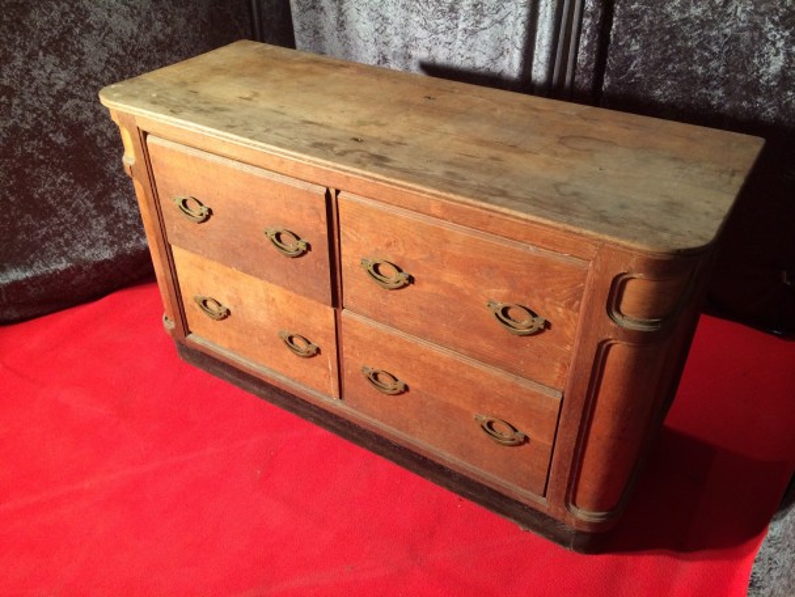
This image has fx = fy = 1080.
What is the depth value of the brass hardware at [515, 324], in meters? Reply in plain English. 1.79 metres or so.
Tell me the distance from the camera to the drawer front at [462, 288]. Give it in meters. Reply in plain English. The depth is 1.81 metres.
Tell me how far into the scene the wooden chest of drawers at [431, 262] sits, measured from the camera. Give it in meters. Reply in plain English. It's about 1.82 metres away.
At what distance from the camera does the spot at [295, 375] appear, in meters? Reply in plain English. Around 2.20 metres.
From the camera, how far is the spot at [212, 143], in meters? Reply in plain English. About 1.95 metres.
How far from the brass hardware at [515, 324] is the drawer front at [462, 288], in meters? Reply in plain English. 0.11 metres or so.
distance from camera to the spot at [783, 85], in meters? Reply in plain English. The depth is 2.19 metres.
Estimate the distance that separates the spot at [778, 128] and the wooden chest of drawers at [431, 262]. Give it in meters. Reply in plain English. Around 0.89 metres, point to point.
